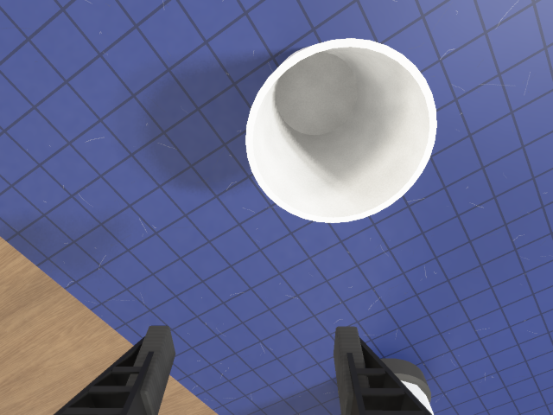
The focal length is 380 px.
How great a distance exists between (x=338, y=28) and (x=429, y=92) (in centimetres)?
9.5

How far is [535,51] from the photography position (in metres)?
0.23

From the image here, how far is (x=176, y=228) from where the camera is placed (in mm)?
291

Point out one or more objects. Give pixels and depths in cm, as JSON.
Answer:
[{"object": "cup", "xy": [340, 130], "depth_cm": 24.7}]

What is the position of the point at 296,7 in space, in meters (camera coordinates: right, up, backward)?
(0.012, 0.116, -0.219)

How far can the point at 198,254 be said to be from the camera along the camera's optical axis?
30.3 cm

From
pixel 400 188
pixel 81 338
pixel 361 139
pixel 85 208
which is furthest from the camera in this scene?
pixel 81 338

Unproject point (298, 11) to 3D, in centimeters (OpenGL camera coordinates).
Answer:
(1.3, 11.4, -22.0)

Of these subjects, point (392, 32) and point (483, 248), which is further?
point (483, 248)

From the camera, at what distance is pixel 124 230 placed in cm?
29.0

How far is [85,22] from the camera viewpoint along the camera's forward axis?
220 mm

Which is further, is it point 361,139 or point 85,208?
point 85,208

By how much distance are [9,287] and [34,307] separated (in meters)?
0.11

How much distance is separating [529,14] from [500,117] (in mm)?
62

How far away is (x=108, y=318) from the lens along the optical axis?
334mm

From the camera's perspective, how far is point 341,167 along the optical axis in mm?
217

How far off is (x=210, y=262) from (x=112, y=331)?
136.4 centimetres

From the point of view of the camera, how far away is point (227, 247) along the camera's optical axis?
30.1 cm
